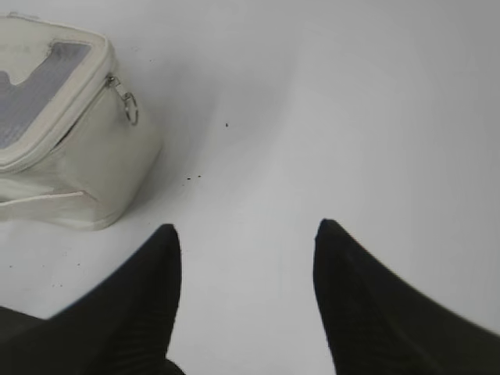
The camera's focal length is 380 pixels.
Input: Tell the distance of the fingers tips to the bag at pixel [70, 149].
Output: 8.7 inches
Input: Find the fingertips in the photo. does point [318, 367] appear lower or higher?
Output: lower
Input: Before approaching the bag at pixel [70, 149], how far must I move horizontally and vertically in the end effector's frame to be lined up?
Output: left: 5.1 inches, down: 1.2 inches
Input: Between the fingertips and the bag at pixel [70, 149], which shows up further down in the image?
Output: the fingertips
